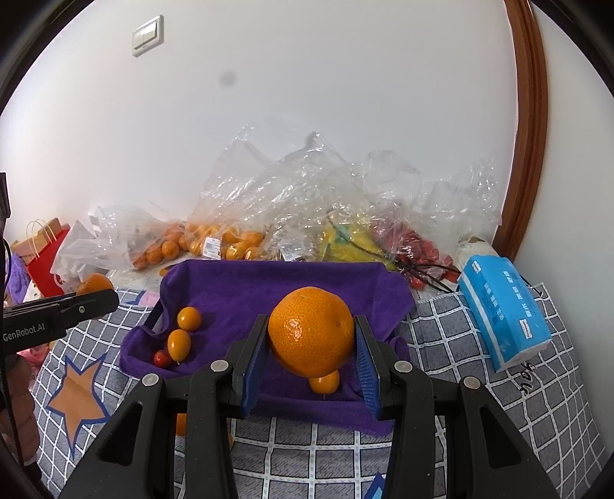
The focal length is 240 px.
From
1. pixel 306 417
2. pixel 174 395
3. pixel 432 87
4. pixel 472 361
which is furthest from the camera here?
pixel 432 87

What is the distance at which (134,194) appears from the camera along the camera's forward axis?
461 mm

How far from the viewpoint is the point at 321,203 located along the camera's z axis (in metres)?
0.367

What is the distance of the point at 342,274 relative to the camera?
337mm

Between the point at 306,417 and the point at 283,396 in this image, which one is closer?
the point at 306,417

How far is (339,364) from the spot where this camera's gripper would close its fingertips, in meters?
0.035

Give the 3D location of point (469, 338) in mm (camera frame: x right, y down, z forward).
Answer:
(198, 96, 238)

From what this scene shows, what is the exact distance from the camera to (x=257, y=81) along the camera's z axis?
0.321 m

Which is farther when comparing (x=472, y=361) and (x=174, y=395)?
(x=472, y=361)

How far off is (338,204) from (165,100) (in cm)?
41.7

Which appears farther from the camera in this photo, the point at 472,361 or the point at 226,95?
the point at 226,95

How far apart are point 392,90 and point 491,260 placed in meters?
0.320

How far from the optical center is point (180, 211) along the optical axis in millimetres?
487

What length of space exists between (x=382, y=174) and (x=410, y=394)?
0.256 metres

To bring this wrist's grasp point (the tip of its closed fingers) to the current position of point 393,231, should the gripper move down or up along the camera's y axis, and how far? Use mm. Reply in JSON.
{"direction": "up", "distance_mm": 81}

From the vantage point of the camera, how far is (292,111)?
0.355 metres

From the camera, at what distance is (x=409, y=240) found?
359 millimetres

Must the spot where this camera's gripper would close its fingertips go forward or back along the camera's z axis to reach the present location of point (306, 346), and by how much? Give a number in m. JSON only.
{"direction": "back", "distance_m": 0.036}

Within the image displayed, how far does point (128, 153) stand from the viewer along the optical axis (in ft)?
1.293

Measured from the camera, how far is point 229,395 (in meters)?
0.066

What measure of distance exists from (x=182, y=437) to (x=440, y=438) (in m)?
0.266

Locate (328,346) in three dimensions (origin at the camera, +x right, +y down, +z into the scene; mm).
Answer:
(7, 35, 94)

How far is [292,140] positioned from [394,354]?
0.403m

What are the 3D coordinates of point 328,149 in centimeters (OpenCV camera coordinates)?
(3.0, -19.7, 38.2)

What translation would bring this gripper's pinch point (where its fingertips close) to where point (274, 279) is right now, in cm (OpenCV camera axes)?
(-5.7, -0.9, 22.6)

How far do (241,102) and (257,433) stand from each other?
0.493 metres

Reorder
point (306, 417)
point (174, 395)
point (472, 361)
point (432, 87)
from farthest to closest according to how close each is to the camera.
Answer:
1. point (432, 87)
2. point (472, 361)
3. point (306, 417)
4. point (174, 395)
